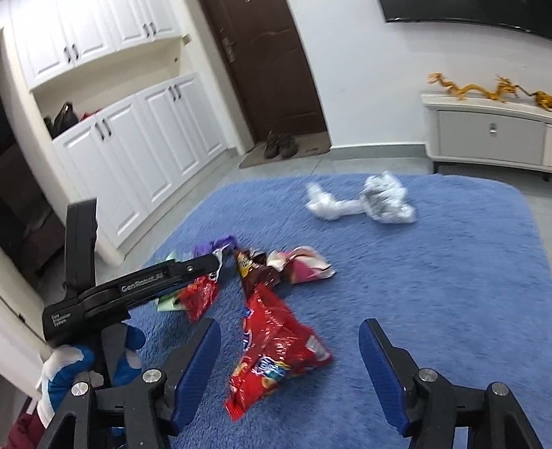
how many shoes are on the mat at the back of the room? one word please two
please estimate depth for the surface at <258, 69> 2.07 metres
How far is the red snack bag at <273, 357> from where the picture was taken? 0.16 metres
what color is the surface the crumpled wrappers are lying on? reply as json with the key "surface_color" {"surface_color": "blue"}
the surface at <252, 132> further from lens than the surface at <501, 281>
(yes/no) yes
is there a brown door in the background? yes, there's a brown door at the back of the room.
